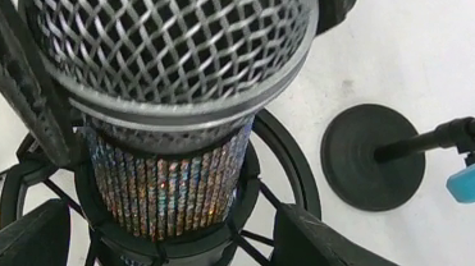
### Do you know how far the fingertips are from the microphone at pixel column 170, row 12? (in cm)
8.8 centimetres

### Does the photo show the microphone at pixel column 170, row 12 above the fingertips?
yes

